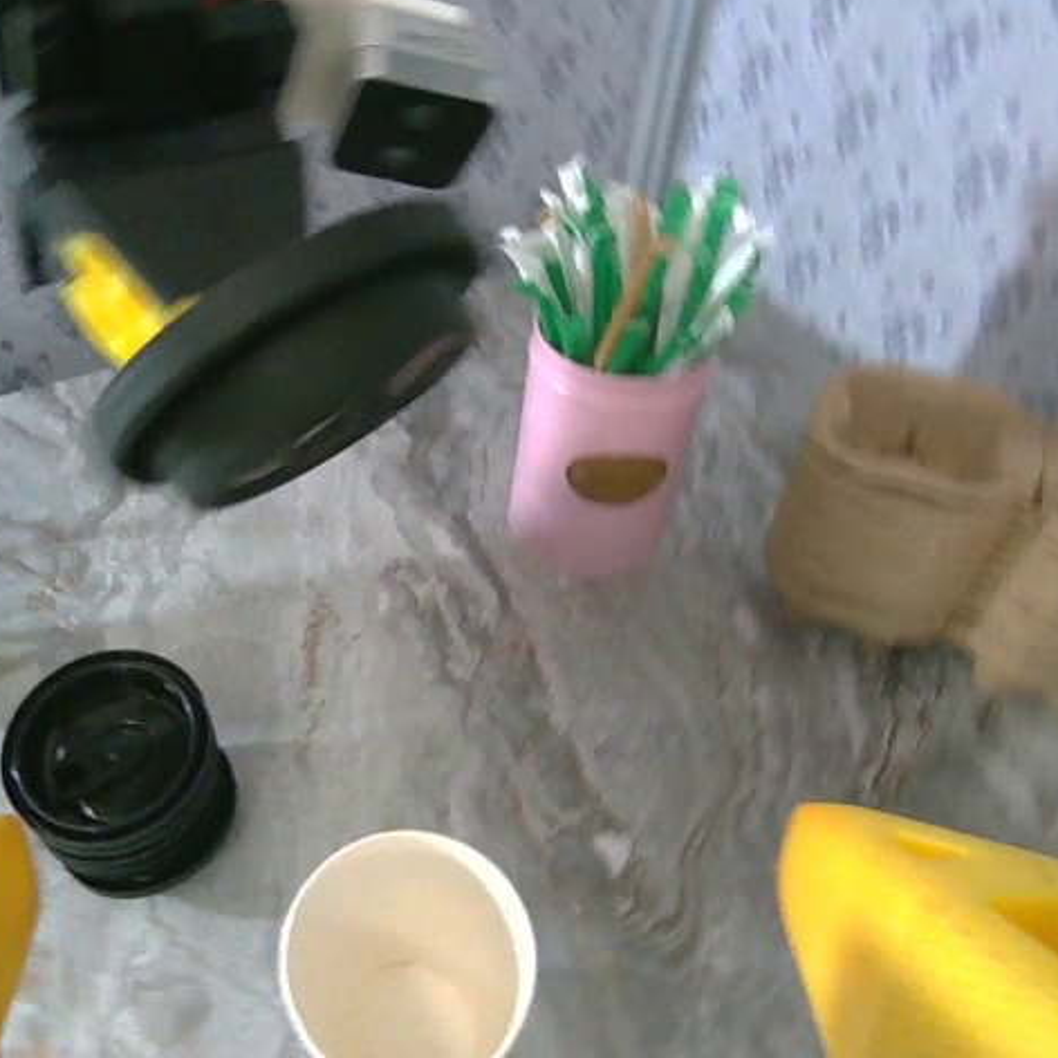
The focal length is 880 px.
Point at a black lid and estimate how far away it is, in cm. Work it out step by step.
Location: (115, 765)
Edges: (65, 666), (173, 882)
Apparent span = √((173 − 65)² + (882 − 666)²) = 241 px
Real span ≈ 11.1 cm
Distance from the camera = focal length × real span / apparent span = 880 × 11.1 / 241 = 40.5 cm
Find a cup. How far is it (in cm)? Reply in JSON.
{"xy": [409, 944], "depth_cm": 38.7}
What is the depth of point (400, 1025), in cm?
38.1
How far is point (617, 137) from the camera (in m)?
0.865
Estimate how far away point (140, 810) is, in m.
0.375
